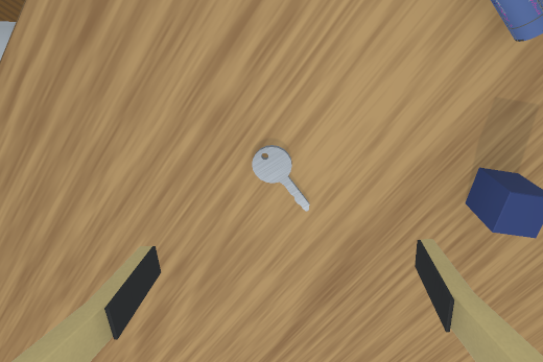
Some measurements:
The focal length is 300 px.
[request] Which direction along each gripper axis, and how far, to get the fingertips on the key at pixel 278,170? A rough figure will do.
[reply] Left 1 centimetre, up 0 centimetres and forward 7 centimetres
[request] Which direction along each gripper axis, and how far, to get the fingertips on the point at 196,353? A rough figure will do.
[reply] Left 8 centimetres, down 15 centimetres and forward 7 centimetres
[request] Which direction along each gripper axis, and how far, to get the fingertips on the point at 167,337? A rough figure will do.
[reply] Left 9 centimetres, down 13 centimetres and forward 7 centimetres
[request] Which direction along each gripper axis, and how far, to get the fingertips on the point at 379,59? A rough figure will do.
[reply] Right 4 centimetres, up 6 centimetres and forward 7 centimetres
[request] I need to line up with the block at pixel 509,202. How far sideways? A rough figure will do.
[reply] Right 11 centimetres
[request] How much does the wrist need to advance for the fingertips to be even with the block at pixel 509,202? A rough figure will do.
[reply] 4 centimetres
